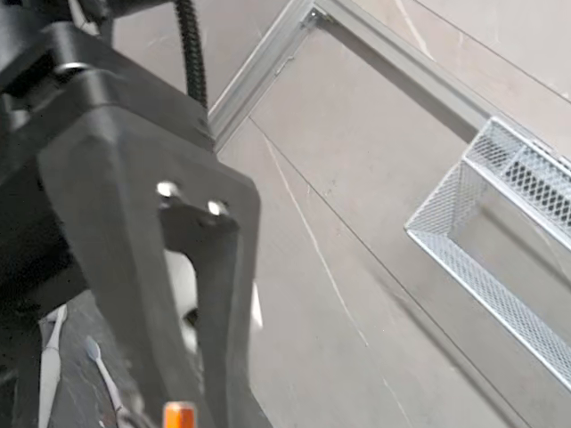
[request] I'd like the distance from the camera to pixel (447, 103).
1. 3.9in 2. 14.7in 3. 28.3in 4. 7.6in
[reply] 3
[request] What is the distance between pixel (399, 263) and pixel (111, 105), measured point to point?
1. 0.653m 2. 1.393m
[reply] 1
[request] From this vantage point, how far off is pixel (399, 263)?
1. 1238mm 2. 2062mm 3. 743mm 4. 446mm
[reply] 3
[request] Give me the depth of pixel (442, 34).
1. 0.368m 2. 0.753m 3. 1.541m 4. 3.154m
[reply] 2
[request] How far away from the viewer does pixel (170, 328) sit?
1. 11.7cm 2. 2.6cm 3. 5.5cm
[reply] 1
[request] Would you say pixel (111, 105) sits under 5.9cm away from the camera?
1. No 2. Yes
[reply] 1
